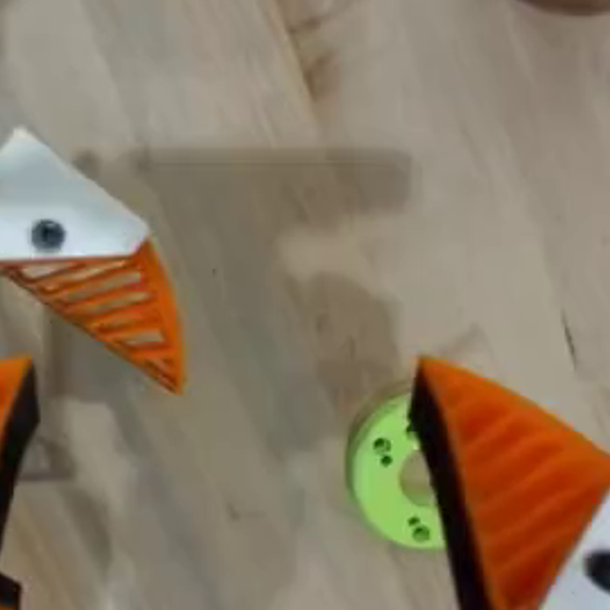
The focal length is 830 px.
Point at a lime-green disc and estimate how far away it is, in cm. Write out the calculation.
Location: (403, 516)
Edge pixels: (371, 411), (405, 545)
Apparent size = sqrt((405 - 371)**2 + (545 - 411)**2) = 138 px
True size ~ 7.9 cm
Distance from the camera = focal length * true size / apparent size = 830 * 7.9 / 138 = 47.5 cm
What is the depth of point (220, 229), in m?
0.440
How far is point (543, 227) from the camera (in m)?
0.449
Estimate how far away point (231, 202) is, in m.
0.437
